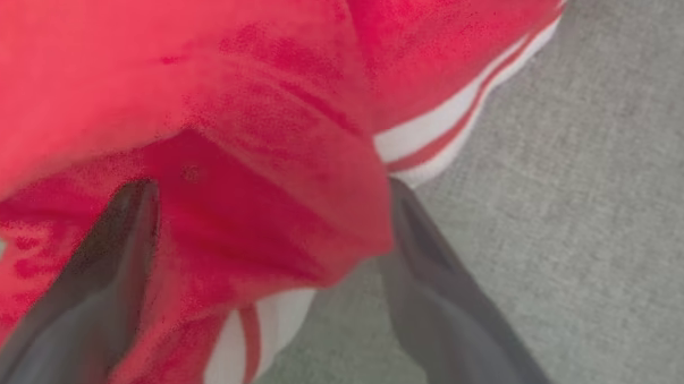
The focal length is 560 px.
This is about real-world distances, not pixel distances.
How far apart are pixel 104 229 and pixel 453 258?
5.4 centimetres

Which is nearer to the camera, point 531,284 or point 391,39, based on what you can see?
point 391,39

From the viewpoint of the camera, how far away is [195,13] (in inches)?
3.12

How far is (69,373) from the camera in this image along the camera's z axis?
0.066 metres

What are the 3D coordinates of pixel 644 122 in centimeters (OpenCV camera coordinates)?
(7.4, -1.7, 14.2)

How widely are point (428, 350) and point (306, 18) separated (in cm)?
5.3

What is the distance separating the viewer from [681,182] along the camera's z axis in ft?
0.463

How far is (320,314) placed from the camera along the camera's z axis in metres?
0.125

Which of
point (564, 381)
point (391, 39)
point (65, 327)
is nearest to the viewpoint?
point (65, 327)

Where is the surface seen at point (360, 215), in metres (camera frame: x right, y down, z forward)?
(0.003, 0.004, 0.092)

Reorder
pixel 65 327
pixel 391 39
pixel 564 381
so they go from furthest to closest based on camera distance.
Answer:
pixel 564 381
pixel 391 39
pixel 65 327

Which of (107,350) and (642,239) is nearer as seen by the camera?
(107,350)

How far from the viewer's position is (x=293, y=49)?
0.083m

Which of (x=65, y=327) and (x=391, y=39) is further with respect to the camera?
(x=391, y=39)

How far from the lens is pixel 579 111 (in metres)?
0.140

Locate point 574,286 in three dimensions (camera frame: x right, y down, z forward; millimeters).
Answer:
(53, 22, 135)

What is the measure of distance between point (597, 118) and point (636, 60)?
19mm

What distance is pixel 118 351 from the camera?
0.266ft

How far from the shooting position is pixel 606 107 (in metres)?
0.141

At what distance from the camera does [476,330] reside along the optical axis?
0.249ft

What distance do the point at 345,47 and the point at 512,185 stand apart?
66mm

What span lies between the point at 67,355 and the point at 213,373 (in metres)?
0.037
